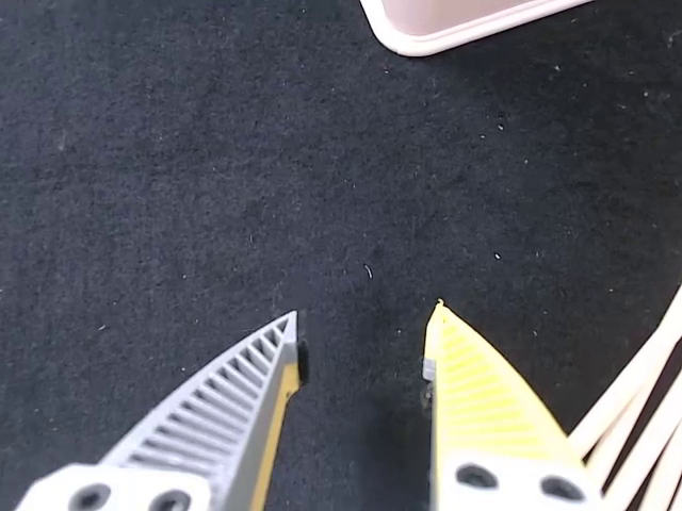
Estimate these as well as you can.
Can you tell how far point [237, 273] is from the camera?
170 mm or so.
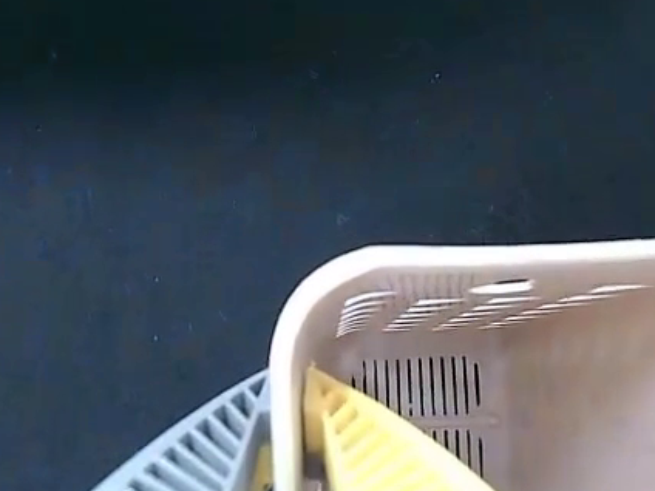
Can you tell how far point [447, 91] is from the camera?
254 mm or so.
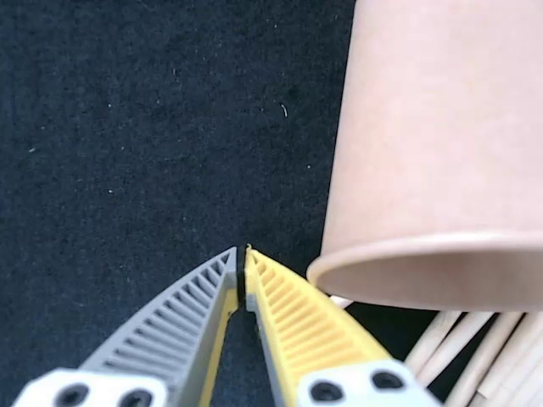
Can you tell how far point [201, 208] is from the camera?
140 mm or so.
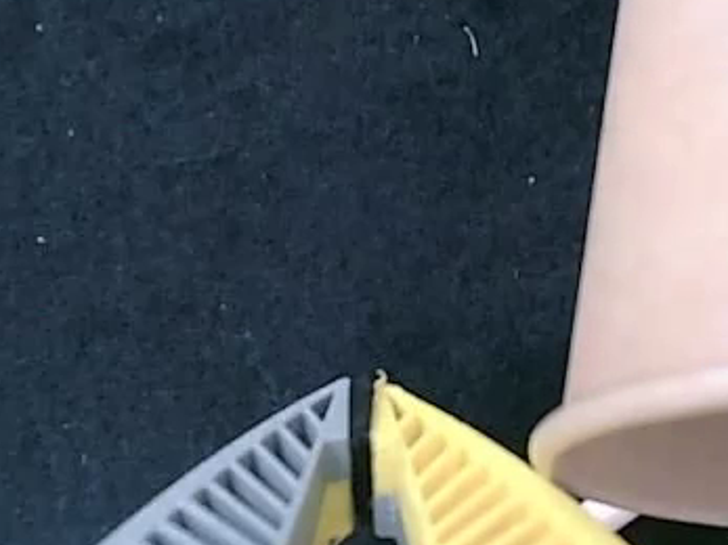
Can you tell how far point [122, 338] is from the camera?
142 mm or so.
